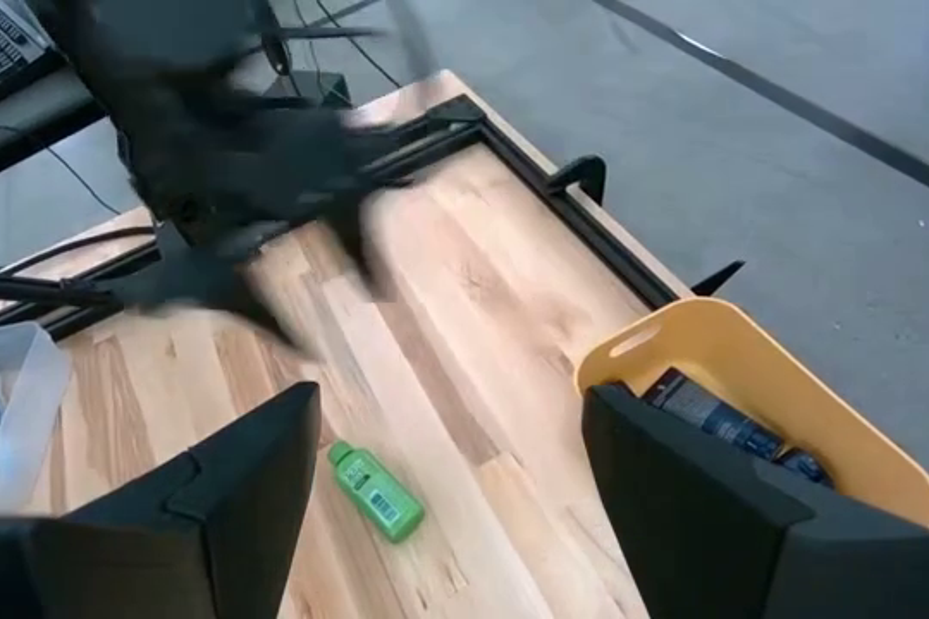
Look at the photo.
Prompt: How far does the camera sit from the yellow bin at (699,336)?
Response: 46.5cm

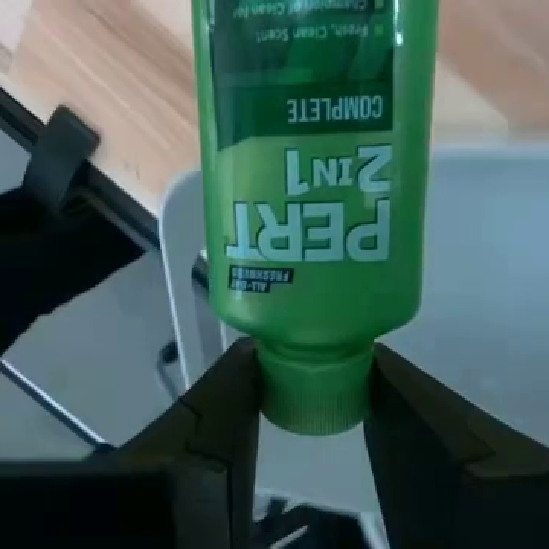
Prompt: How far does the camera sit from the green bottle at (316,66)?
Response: 7.0cm

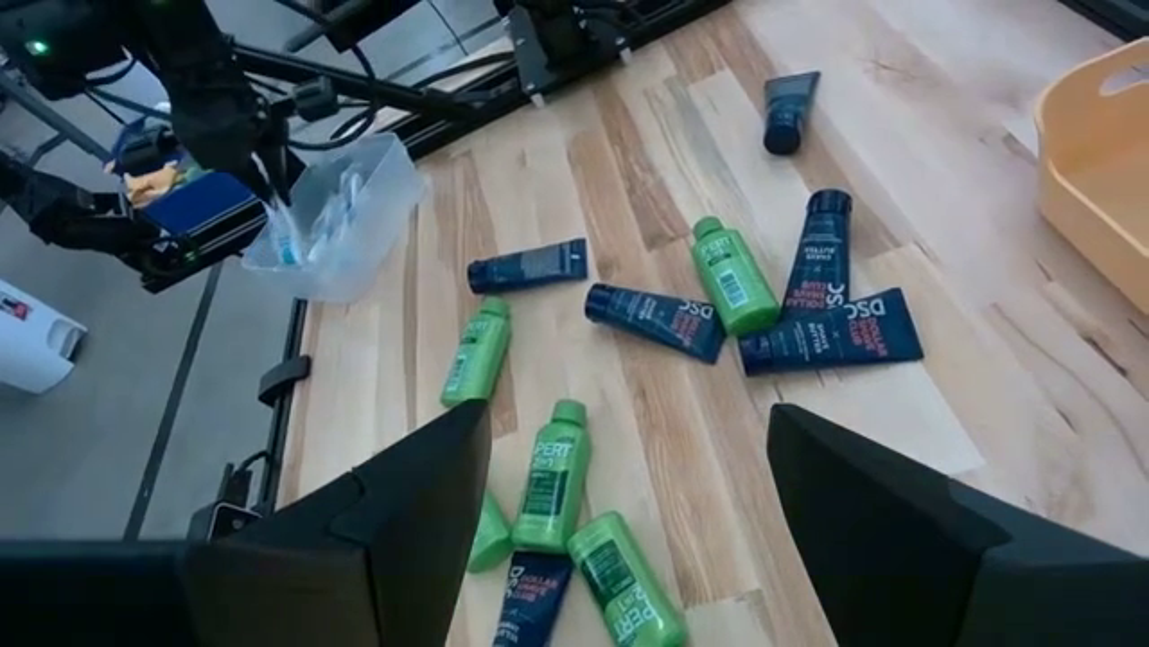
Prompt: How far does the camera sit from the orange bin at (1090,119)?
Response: 33.4cm

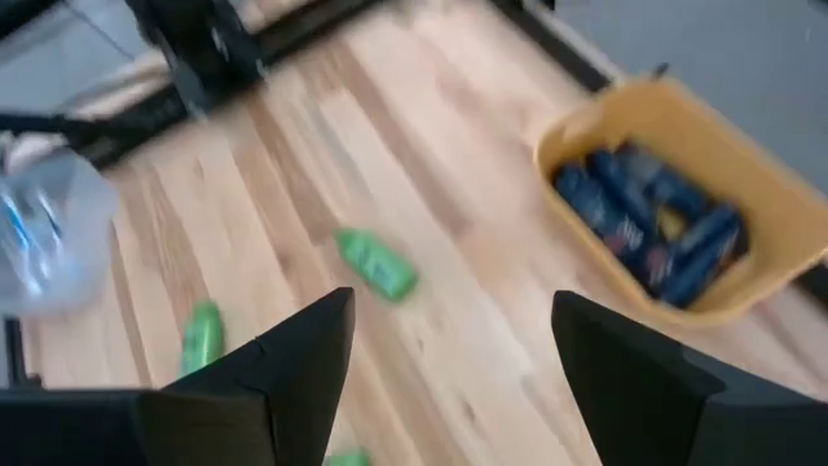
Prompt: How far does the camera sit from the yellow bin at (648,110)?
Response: 40.1cm

